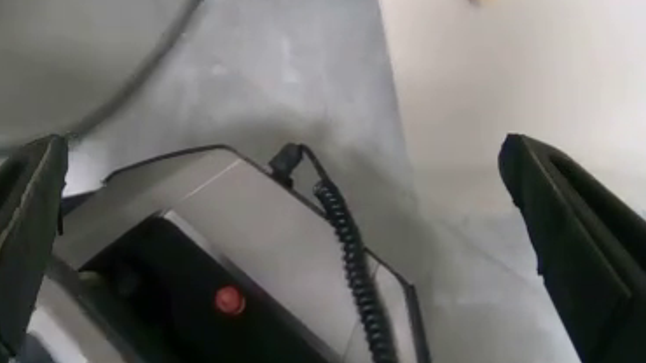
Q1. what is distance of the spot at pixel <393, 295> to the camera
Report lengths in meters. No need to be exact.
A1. 0.60 m.

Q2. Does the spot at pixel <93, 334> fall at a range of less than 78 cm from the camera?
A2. Yes

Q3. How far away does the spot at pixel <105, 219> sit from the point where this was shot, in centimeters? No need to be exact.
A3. The depth is 67 cm.

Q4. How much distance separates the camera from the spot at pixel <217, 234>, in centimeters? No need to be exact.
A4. 63 cm from the camera.

